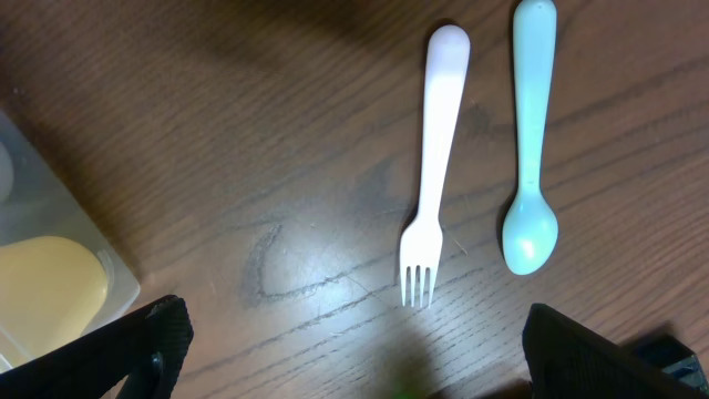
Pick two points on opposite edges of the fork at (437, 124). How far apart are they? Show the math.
Real size ≈ 16.0 cm
Opposite edges: (412, 306), (452, 25)
Size in pixels = √((452 − 412)² + (306 − 25)²) = 284 px
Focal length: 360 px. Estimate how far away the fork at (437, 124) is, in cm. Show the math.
Depth = focal length × real size / size in pixels = 360 × 16.0 / 284 = 20.3 cm
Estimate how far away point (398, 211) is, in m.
0.22
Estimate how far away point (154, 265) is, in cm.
22.4
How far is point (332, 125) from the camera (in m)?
0.20
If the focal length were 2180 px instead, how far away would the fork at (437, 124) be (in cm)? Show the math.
Depth = focal length × real size / size in pixels = 2180 × 16.0 / 284 = 122.8 cm
